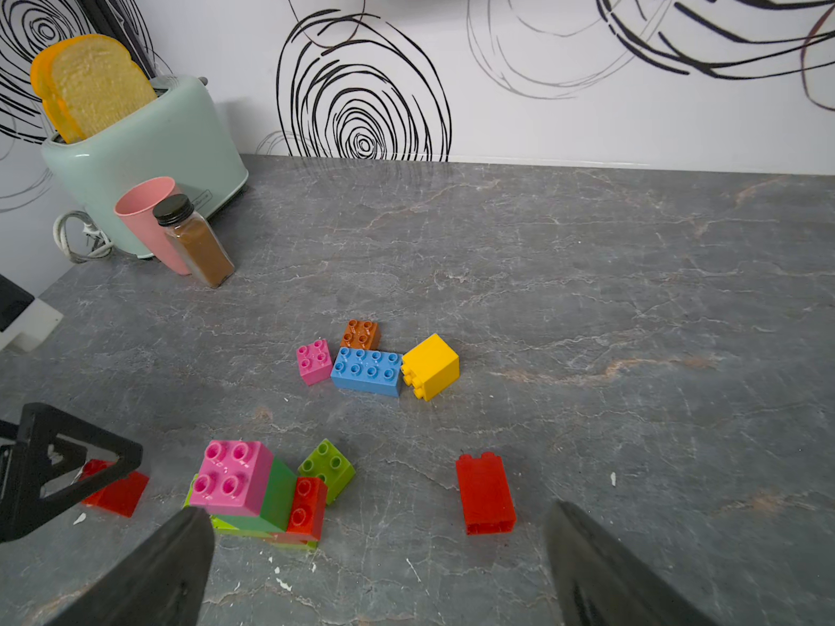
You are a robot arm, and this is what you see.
[request] Is the tool tip closer to the pink brick located at (237, 480) or the tall red brick located at (484, 494)?
[reply] the pink brick
